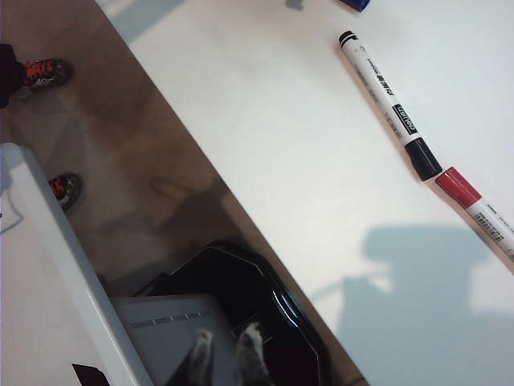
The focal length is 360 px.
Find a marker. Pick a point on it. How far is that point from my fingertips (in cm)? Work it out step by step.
Where the fingertips would meet: pixel (227, 334), depth ≈ 9.6 cm
Marker: pixel (423, 161), depth ≈ 28.5 cm
Ahead = object depth − fingertip depth = 28.5 − 9.6 = 18.9 cm
Right of the fingertips ≈ 13.5 cm
Down from the fingertips ≈ -6.1 cm
Distance = √(ahead² + right² + down²) = √(18.9² + 13.5² + (-6.1)²) = 24.0 cm
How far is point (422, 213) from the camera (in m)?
0.291
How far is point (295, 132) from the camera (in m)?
0.332
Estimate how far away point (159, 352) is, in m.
0.582
